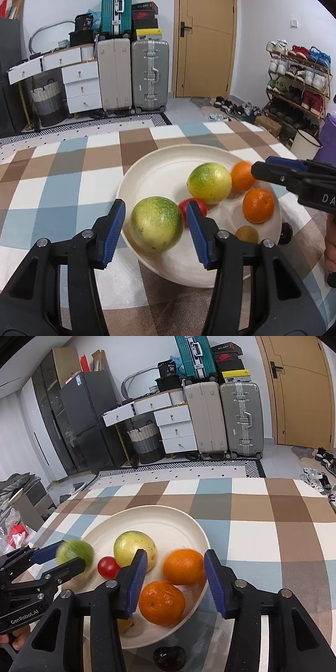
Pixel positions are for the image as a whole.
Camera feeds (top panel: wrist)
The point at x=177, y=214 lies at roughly 118 mm from the camera.
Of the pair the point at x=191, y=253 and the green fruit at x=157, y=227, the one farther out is the point at x=191, y=253.
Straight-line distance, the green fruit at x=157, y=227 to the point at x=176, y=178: 120 mm.
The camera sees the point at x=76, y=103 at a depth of 1269 mm.
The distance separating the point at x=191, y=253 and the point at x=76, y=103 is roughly 1607 mm.
